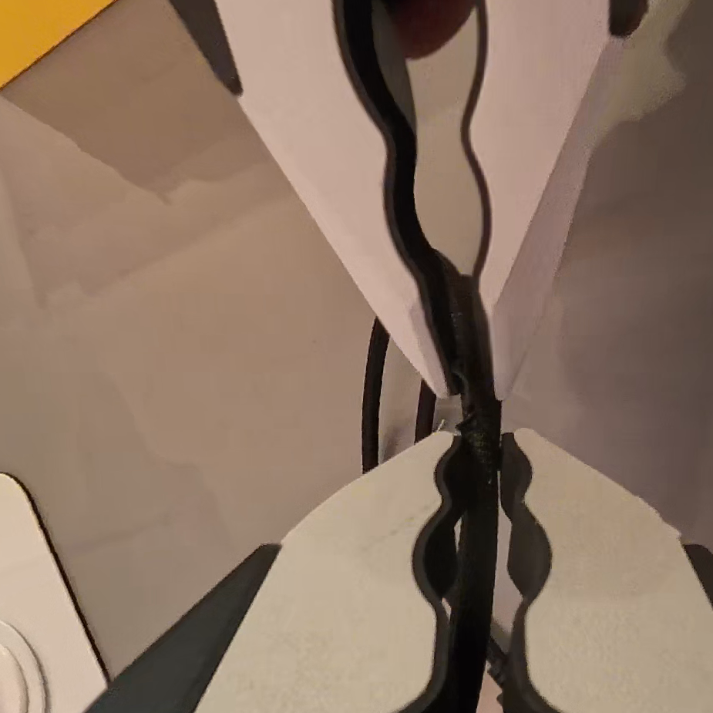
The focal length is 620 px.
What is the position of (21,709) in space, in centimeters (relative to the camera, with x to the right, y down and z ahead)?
(-19.3, 21.2, 37.2)

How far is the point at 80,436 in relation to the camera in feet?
1.232

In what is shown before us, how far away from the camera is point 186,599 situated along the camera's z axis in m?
0.328

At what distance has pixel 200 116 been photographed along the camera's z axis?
0.343 m

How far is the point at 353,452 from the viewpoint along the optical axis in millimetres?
283

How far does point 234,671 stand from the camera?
0.072 meters

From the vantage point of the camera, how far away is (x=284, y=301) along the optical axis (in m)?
0.310

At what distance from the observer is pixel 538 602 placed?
75 millimetres

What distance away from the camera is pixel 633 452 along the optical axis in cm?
21.7

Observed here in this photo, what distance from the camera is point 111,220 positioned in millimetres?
370
